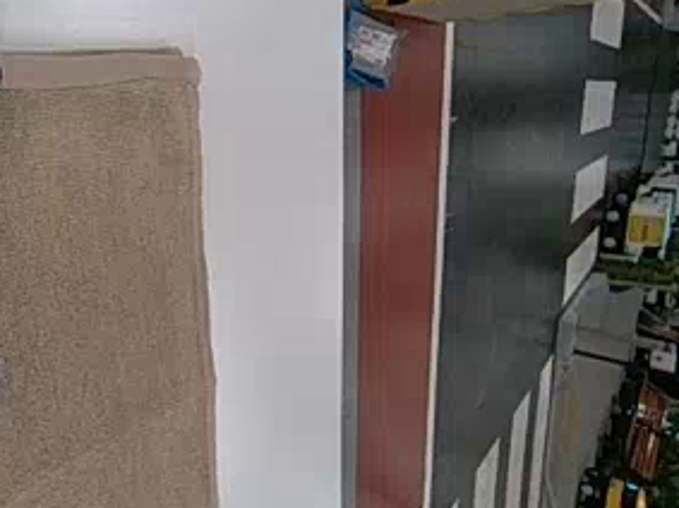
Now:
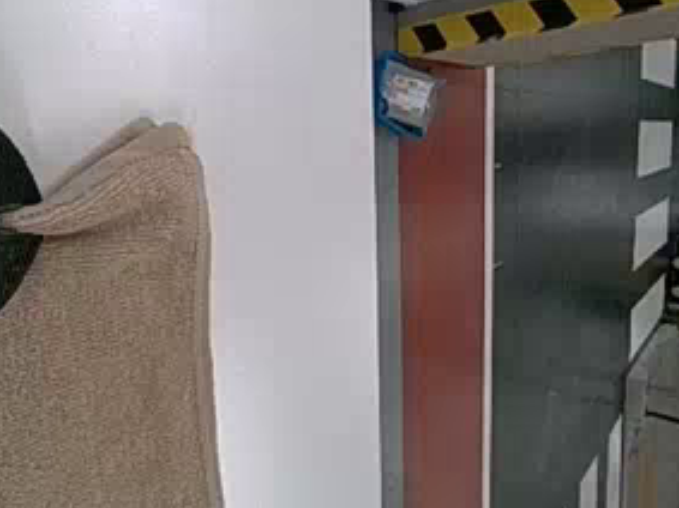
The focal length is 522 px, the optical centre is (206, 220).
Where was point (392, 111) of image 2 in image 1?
[356, 62]
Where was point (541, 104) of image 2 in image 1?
[496, 61]
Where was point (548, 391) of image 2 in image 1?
[489, 333]
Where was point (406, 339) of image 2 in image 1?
[363, 283]
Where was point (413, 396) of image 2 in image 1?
[368, 336]
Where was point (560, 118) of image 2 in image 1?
[513, 75]
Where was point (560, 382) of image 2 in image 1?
[501, 324]
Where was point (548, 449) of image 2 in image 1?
[487, 384]
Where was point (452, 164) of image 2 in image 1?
[410, 117]
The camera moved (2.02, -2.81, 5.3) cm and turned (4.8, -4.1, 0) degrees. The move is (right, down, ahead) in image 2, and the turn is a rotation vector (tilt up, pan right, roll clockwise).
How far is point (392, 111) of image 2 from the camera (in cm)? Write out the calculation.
Same point in image 1: (356, 62)
Lens distortion: small
With the camera's turn undone = (356, 62) rotated by (-4.8, 4.1, 0) degrees = (394, 106)
Parallax in y = 106 - 111 = -5 px, too small to triangulate
Depth ≈ 176.8 cm
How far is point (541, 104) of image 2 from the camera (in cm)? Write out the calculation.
Same point in image 1: (496, 61)
Lens distortion: small
With the camera's turn undone = (496, 61) rotated by (-4.8, 4.1, 0) degrees = (540, 102)
Parallax in y = 102 - 104 = -2 px, too small to triangulate
Depth ≈ 287.5 cm
